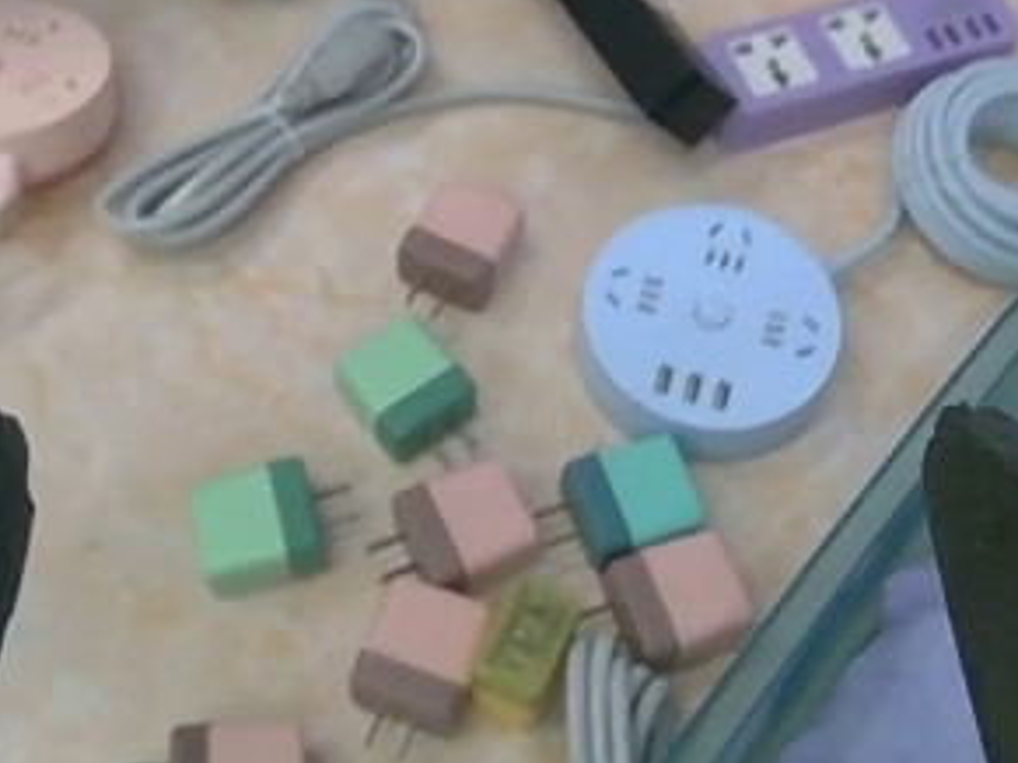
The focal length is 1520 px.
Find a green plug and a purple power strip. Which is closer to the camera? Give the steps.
Green plug: at (411, 393), depth: about 60.1 cm
Purple power strip: at (820, 68), depth: about 70.5 cm
Depths: 60.1 < 70.5
Closer to the camera: green plug
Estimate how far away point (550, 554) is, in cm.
59.5
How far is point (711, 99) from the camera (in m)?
0.665
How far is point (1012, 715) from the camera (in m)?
0.123
